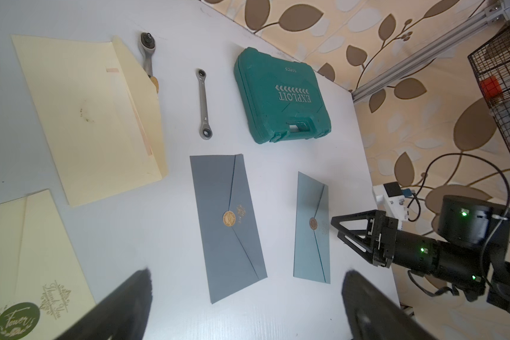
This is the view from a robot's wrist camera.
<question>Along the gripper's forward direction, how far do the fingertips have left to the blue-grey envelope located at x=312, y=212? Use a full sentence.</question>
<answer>The remaining forward travel before the fingers are even with the blue-grey envelope located at x=312, y=212 is 31.5 centimetres.</answer>
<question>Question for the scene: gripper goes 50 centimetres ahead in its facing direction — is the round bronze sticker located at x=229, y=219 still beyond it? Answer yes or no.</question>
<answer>no</answer>
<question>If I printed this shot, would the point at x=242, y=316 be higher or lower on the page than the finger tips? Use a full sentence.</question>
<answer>In the shot, the point at x=242, y=316 appears lower than the finger tips.</answer>
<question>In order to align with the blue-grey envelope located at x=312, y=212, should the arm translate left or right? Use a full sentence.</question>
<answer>The side of the gripper that the blue-grey envelope located at x=312, y=212 is on is the right.</answer>
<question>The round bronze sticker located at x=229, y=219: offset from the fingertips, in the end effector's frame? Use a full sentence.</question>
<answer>Move the gripper 3.2 centimetres left, 14.5 centimetres down and 21.3 centimetres forward.</answer>
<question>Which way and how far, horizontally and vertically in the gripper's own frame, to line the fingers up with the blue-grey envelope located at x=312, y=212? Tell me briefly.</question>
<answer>Go 15.4 centimetres right and 21.3 centimetres down.</answer>
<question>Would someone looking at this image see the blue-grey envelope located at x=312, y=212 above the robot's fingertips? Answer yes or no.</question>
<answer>Yes.</answer>
